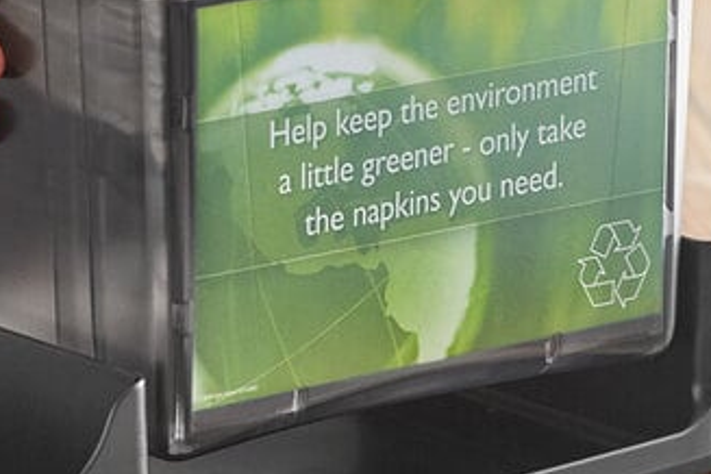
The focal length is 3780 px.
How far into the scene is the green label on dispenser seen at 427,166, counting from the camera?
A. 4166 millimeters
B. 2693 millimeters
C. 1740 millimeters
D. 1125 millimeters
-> D
